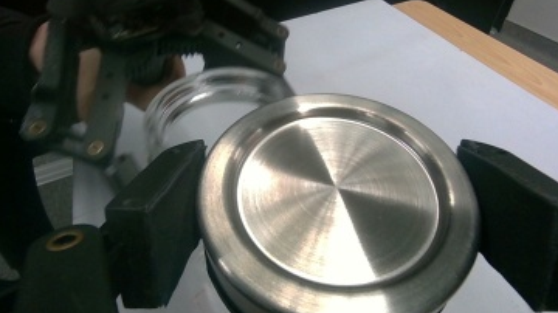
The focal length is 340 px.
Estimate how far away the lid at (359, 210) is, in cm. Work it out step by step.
Actual span ≈ 6.3 cm
Opposite edges: (200, 210), (476, 210)
Span in pixels = 476 - 200 = 276 px
Distance = focal length * actual span / span in pixels = 340 * 6.3 / 276 = 7.8 cm
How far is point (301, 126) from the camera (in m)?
0.09
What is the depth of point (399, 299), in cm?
6.4
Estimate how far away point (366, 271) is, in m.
0.07
